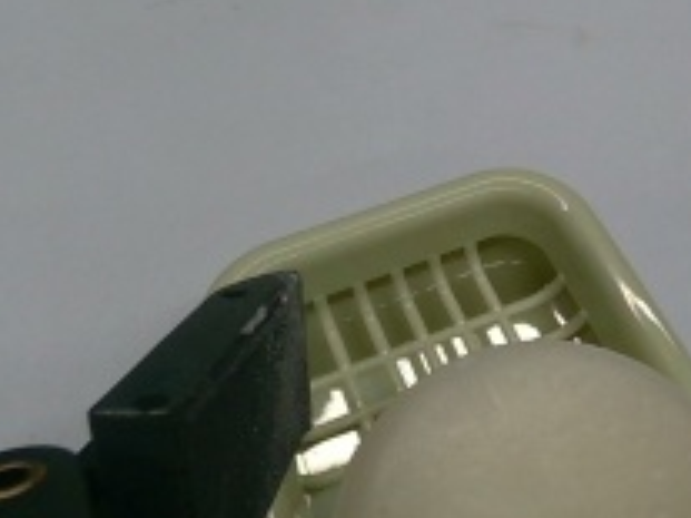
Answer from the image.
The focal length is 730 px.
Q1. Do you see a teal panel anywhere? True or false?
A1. False.

